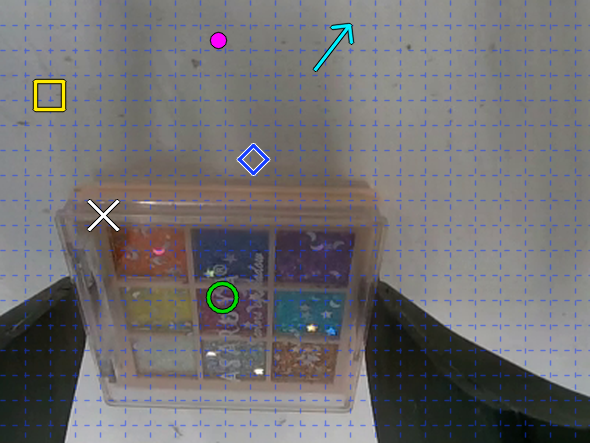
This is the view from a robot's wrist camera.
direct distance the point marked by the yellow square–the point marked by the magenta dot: 1.6 inches
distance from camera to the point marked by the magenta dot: 4.5 inches
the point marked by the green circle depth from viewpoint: 5.6 inches
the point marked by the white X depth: 5.0 inches
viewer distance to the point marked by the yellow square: 4.8 inches
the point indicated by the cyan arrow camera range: 4.4 inches
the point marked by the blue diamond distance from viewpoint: 5.1 inches
